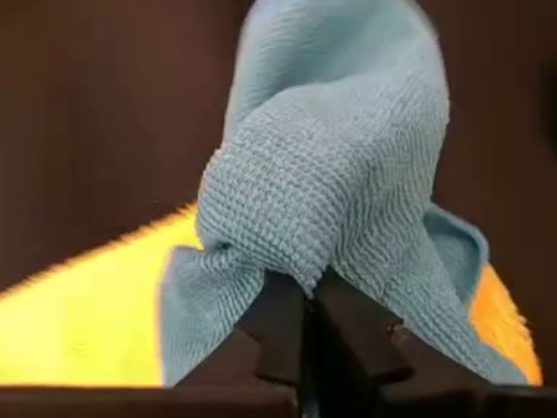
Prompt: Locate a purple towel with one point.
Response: Purple towel not visible

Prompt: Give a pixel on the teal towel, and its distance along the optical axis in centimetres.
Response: 299,261, 9.6 centimeters

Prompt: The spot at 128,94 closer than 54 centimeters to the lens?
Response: Yes

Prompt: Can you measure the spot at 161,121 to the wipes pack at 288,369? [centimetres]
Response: No wipes pack in view

